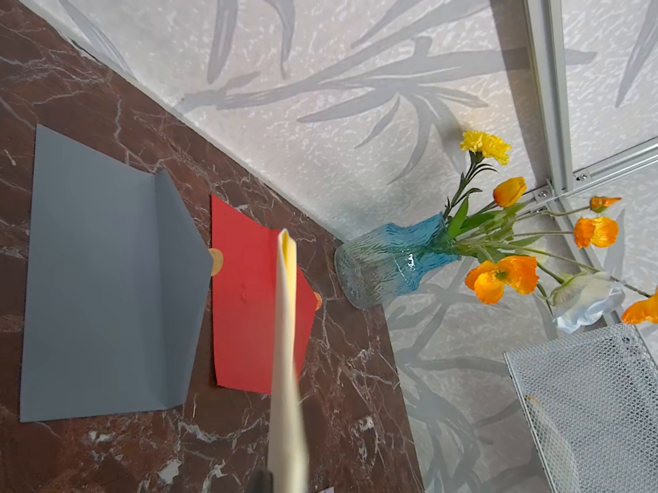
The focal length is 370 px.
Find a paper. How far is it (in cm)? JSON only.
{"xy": [119, 253], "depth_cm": 32.9}
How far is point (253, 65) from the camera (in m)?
0.46
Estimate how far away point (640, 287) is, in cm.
64.2
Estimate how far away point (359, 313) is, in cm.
71.4
